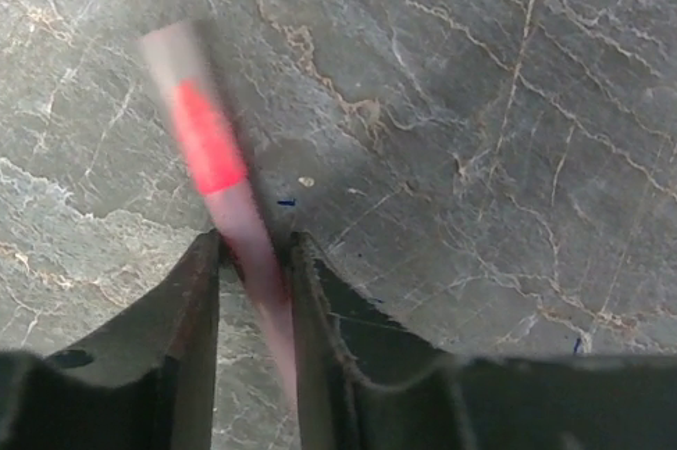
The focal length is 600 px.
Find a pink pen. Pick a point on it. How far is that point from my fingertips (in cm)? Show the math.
Where the fingertips would meet: at (256, 244), depth: about 15.0 cm
Pink pen: at (168, 46), depth: about 14.0 cm
Forward = object depth - fingertip depth = 14.0 - 15.0 = -1.0 cm
Right of the fingertips: about -2.0 cm
Down from the fingertips: about -4.7 cm
Straight-line distance = sqrt(forward^2 + right^2 + down^2) = sqrt((-1.0)^2 + (-2.0)^2 + (-4.7)^2) = 5.2 cm
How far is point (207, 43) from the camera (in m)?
0.141
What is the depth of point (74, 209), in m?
0.153
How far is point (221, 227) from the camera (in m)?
0.150
